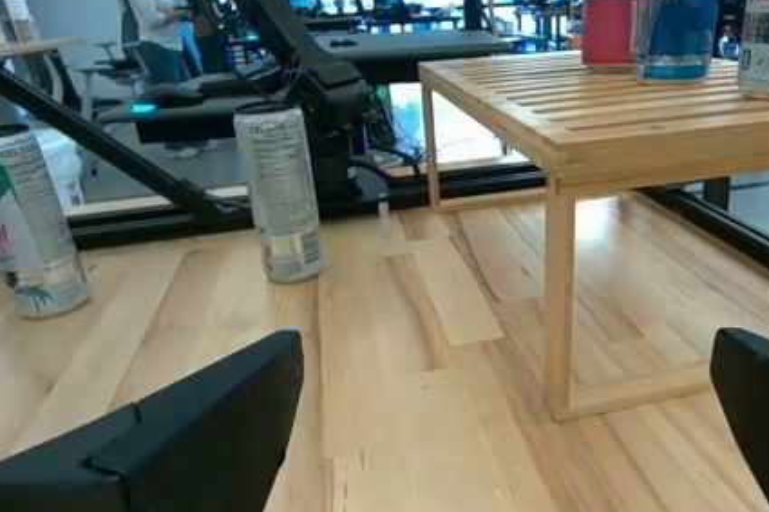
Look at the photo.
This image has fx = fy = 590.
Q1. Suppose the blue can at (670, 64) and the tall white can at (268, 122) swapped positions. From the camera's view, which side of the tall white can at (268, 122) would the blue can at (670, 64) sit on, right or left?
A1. Left.

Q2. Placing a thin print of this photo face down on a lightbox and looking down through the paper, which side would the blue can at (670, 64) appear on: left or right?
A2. Left.

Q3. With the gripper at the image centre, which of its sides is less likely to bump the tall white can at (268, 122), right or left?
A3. Right.

